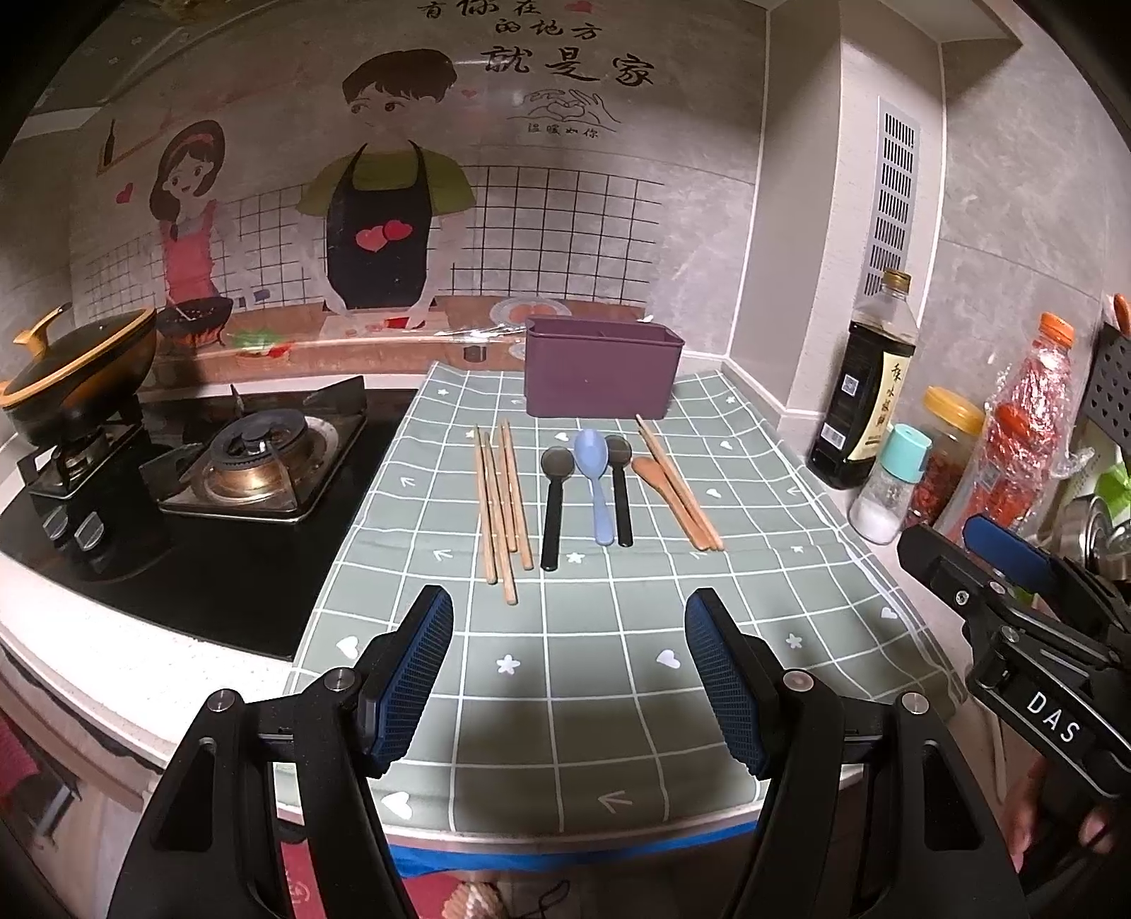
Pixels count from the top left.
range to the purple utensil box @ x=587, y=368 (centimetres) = 49.7
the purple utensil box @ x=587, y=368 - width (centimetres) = 18.3
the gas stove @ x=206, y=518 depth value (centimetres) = 30.2
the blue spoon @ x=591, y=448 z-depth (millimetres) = 432
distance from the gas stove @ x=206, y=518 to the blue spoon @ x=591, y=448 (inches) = 15.4
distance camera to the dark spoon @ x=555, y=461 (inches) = 17.3
